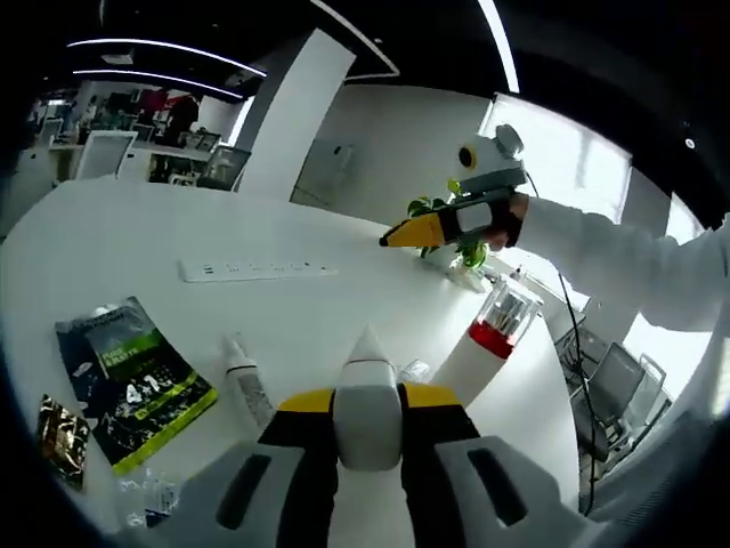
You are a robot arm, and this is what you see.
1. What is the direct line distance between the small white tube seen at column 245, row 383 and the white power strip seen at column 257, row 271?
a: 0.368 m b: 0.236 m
b
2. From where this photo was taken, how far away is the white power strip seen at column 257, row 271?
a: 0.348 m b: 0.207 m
a
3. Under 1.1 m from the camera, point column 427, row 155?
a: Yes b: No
b
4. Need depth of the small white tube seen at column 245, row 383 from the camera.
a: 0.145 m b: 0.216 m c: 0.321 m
a
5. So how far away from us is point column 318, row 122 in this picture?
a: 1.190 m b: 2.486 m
b
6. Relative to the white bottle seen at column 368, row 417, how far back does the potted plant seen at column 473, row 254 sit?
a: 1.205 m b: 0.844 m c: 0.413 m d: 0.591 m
b
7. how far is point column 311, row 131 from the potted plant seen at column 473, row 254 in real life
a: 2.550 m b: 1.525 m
a
